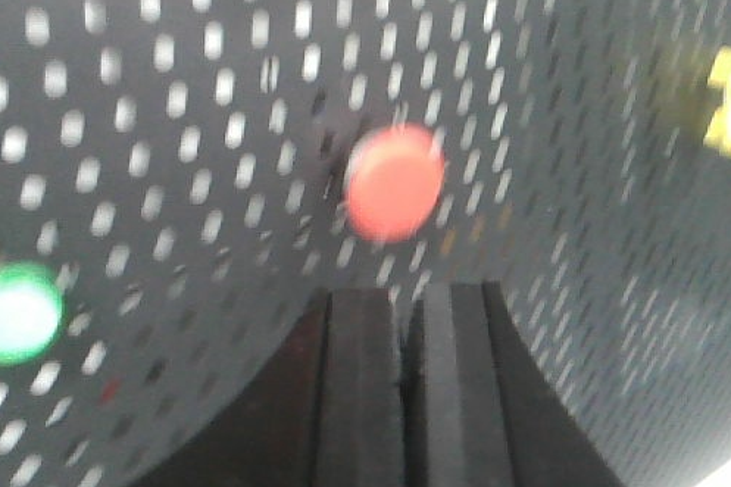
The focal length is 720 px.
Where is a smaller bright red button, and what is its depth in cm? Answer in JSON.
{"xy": [394, 180], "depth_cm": 25.8}
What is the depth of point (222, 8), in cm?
23.1
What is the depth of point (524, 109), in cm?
31.1
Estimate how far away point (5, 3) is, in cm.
20.0
